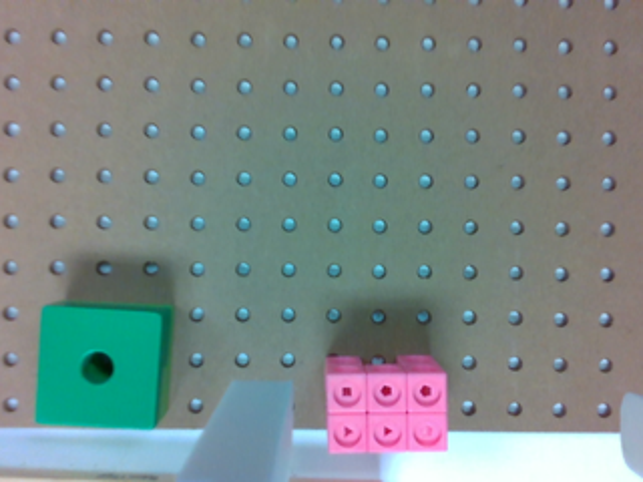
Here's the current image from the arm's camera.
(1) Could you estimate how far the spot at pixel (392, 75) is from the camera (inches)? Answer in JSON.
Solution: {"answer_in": 13.4}
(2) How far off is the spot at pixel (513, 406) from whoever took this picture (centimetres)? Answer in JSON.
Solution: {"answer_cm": 34.8}
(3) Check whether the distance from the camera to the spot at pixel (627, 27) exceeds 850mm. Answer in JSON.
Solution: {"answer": false}
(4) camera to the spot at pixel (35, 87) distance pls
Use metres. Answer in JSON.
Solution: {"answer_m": 0.339}
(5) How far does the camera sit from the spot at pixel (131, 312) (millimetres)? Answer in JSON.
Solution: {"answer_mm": 310}
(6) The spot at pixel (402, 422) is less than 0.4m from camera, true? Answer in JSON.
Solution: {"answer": true}
